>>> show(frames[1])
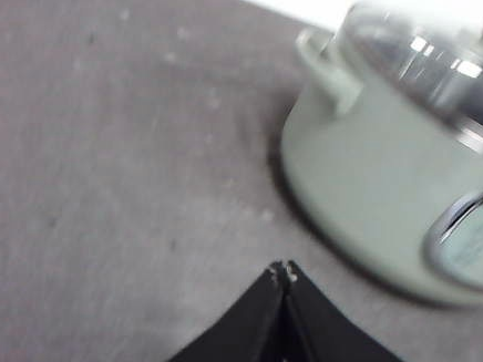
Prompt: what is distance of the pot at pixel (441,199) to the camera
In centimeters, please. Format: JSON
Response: {"value_cm": 30.9}

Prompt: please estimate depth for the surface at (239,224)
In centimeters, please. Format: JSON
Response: {"value_cm": 37.7}

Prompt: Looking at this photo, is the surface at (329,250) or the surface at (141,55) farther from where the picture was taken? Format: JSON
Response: {"value": "surface at (141,55)"}

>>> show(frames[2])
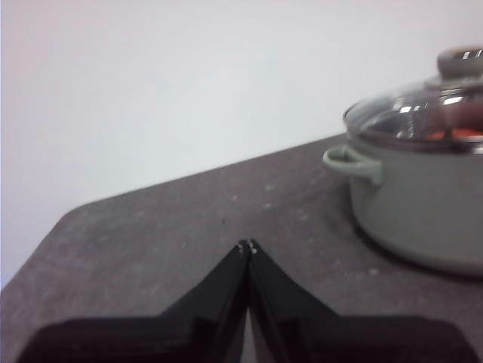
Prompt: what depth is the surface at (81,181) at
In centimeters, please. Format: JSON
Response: {"value_cm": 77.0}

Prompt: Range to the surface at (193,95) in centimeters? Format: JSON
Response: {"value_cm": 75.0}

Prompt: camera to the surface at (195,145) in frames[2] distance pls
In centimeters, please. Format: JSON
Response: {"value_cm": 78.9}

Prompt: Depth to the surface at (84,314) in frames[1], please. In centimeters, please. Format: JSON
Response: {"value_cm": 27.9}

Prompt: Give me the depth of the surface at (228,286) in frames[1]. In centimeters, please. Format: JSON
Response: {"value_cm": 32.7}

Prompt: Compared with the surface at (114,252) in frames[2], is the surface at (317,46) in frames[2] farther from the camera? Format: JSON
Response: {"value": true}

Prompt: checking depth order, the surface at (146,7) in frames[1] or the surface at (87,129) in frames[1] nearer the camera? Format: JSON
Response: {"value": "surface at (87,129) in frames[1]"}

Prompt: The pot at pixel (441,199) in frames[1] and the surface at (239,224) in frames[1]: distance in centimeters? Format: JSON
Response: {"value_cm": 14.6}

